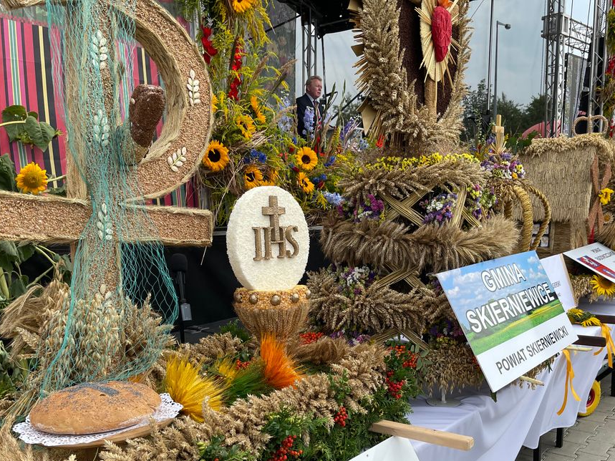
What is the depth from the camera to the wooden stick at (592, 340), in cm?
285.9
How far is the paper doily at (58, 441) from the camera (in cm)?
113.0
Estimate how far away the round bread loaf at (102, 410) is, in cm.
115.2
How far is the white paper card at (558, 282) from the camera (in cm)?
327.9
